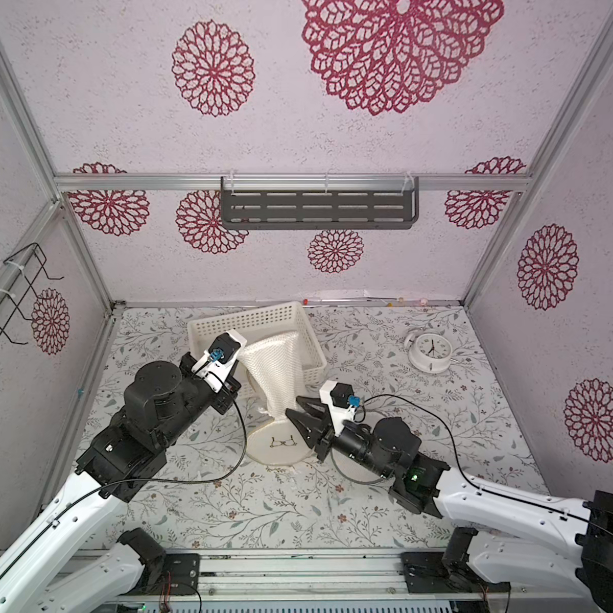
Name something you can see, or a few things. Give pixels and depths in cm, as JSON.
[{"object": "aluminium base rail", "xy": [449, 574], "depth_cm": 66.2}, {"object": "white round alarm clock", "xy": [429, 353], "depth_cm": 105.8}]
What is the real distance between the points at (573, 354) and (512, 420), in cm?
22.4
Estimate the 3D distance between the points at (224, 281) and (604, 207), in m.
0.941
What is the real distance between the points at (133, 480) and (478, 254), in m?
1.139
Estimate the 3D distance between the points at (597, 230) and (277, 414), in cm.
76.5
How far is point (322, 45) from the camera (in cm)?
75.6
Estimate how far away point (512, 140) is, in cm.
89.9
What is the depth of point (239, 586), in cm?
74.5
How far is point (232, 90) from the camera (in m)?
0.815
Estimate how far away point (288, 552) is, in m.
0.784
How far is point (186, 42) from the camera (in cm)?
75.0
